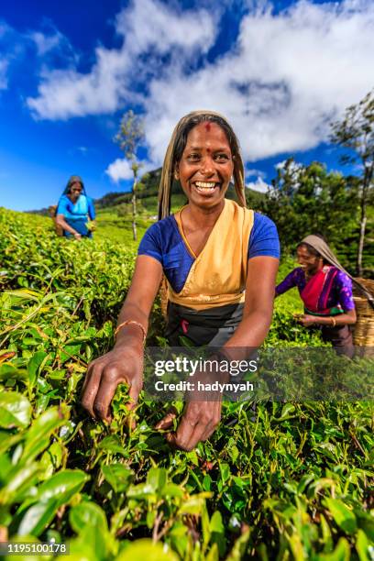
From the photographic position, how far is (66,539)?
1.85 feet

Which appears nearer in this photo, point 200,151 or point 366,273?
point 200,151

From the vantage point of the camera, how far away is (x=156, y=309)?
2854mm

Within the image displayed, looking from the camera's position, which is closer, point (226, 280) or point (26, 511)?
point (26, 511)

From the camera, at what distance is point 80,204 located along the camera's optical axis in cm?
660

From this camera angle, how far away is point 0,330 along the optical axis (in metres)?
1.04

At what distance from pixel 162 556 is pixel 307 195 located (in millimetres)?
36406

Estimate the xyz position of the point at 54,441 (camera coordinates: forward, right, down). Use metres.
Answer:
(0.70, -0.32, 0.39)

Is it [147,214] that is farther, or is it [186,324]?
[147,214]

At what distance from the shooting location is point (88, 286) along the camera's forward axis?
90.7 inches

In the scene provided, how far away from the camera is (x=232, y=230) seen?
2.09 m

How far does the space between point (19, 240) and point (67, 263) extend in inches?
24.5

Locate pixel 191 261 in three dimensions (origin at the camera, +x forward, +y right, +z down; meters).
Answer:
(2.13, 0.03, -0.14)

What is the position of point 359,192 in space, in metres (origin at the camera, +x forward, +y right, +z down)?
(26.58, 15.94, -8.08)

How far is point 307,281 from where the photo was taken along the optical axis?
519 cm

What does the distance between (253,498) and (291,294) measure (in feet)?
59.6

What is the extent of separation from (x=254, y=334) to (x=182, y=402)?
607mm

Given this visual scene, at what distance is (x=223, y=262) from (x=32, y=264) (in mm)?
1305

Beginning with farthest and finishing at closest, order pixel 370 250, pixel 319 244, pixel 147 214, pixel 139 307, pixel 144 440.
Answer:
1. pixel 147 214
2. pixel 370 250
3. pixel 319 244
4. pixel 139 307
5. pixel 144 440

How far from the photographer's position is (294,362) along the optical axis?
6.74 feet

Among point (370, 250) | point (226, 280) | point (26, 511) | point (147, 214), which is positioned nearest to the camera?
point (26, 511)

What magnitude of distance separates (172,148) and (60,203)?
4.58 m

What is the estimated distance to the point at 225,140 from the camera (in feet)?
7.13
